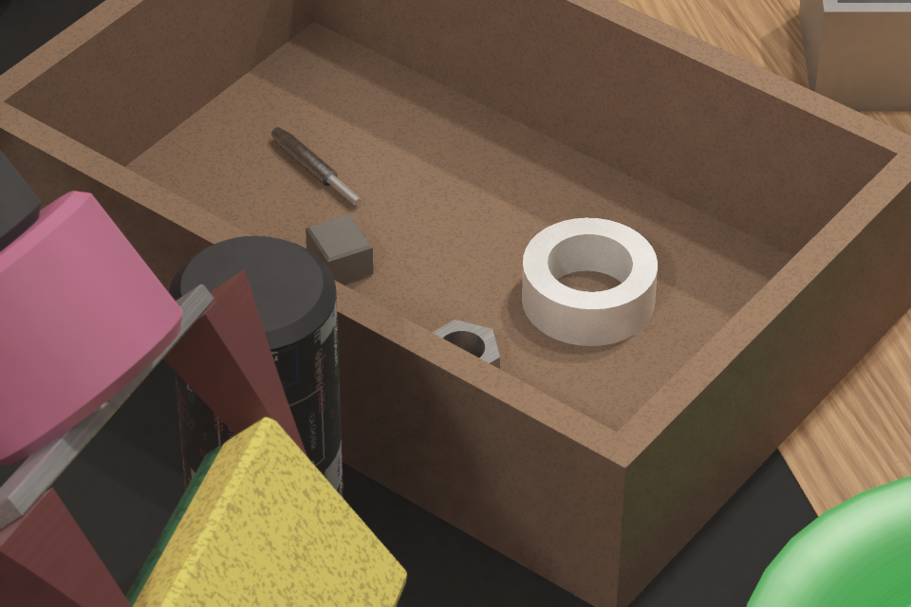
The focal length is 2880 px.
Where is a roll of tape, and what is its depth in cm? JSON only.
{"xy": [589, 308], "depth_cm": 106.3}
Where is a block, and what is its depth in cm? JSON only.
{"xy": [342, 248], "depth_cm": 109.1}
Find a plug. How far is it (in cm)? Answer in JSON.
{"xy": [312, 163], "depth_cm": 114.1}
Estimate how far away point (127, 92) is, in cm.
112.8
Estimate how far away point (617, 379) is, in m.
1.063
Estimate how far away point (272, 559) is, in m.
0.759
